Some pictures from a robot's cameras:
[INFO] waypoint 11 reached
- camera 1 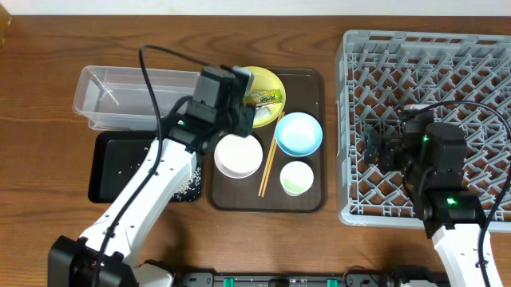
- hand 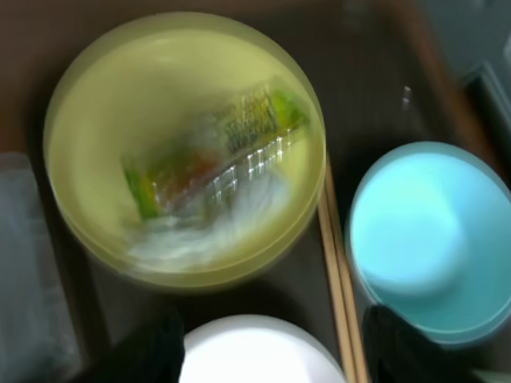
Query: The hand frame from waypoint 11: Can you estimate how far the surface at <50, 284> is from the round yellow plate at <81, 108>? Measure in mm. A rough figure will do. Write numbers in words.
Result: one hundred seventeen millimetres
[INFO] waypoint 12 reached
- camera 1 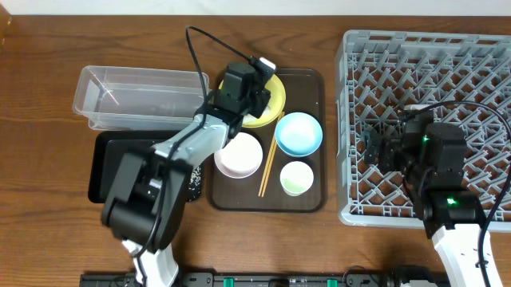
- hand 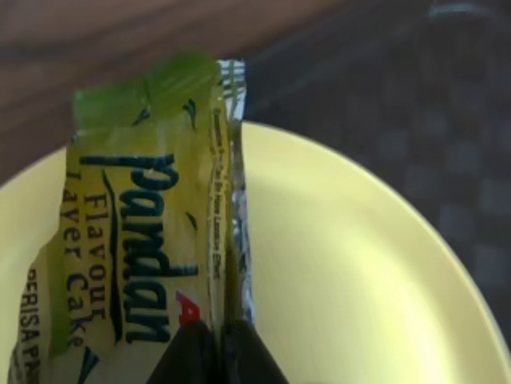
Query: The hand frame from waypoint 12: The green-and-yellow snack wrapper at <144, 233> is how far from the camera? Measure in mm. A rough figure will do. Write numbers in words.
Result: one hundred three millimetres
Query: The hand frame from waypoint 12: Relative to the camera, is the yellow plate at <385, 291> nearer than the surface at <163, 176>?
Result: no
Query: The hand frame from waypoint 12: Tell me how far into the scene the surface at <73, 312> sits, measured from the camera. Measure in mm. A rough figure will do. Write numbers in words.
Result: one hundred five millimetres
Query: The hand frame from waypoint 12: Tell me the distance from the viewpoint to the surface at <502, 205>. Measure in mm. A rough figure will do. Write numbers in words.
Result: one hundred eighty-eight millimetres
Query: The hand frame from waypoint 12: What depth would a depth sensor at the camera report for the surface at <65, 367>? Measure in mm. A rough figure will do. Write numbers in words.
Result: one hundred four millimetres
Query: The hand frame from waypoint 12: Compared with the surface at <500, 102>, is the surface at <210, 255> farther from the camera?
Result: no
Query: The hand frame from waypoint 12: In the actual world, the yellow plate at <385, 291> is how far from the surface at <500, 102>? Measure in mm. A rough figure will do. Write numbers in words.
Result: eighty-nine millimetres
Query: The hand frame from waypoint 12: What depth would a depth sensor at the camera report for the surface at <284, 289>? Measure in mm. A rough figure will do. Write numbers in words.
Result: one hundred seventy-four millimetres
